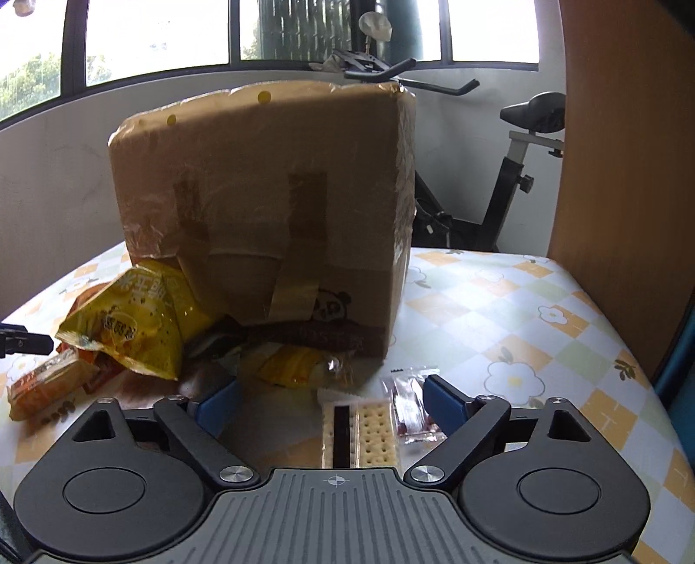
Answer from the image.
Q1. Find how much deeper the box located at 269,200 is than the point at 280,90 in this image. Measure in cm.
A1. 4.2cm

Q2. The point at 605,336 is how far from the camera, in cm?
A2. 28.8cm

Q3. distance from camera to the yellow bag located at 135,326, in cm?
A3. 20.7cm

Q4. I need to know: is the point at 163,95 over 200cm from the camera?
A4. No

